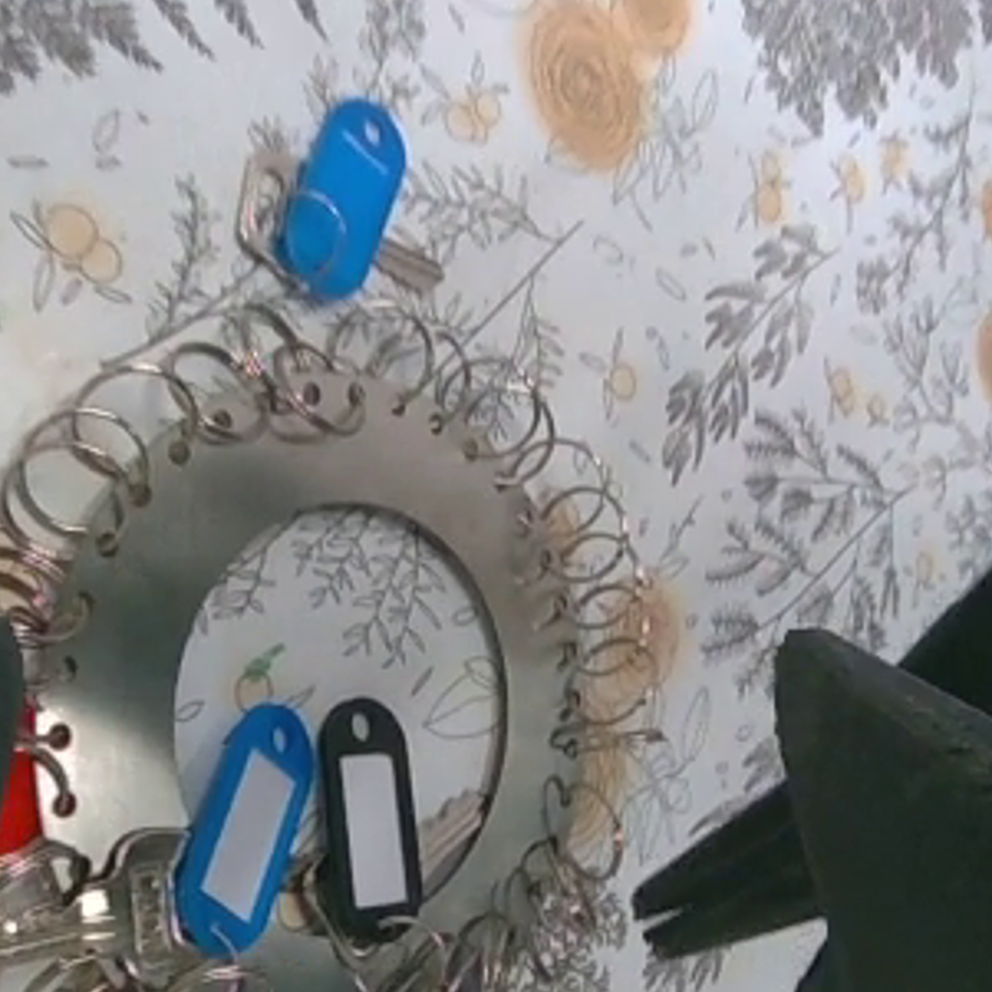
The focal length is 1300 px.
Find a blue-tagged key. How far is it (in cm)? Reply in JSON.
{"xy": [229, 878], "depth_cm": 23.5}
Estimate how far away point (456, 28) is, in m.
0.30
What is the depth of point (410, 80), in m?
0.29
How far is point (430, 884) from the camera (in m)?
0.27
